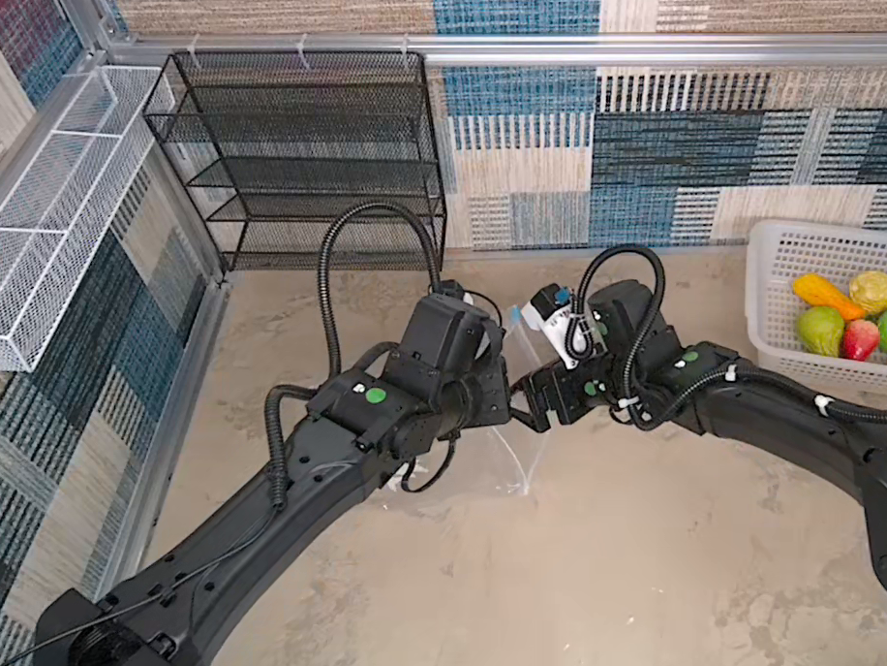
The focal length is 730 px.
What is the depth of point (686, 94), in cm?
104.7
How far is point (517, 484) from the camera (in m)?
0.78
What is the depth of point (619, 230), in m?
1.24
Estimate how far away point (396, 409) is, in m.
0.55
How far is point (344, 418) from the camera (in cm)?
54.0
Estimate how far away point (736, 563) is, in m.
0.89
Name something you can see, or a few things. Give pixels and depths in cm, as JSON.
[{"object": "orange carrot toy", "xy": [813, 289], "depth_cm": 111.9}, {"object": "red strawberry toy", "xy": [861, 337], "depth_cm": 103.8}, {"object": "white wire mesh tray", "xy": [4, 303], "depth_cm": 71.6}, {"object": "black wire shelf rack", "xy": [293, 160], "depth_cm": 111.2}]
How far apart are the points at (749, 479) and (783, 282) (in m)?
0.36
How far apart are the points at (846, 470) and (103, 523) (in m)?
0.89
